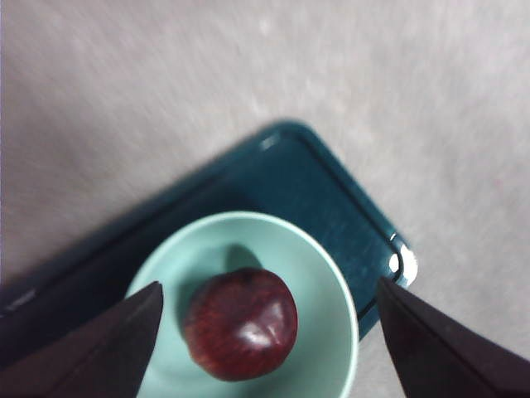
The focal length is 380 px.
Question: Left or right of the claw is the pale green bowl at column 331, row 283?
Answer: From what I can see, right.

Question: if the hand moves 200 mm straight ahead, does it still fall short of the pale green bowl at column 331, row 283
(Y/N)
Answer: N.

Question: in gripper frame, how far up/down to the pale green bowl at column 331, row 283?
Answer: The gripper should go 52 mm down.

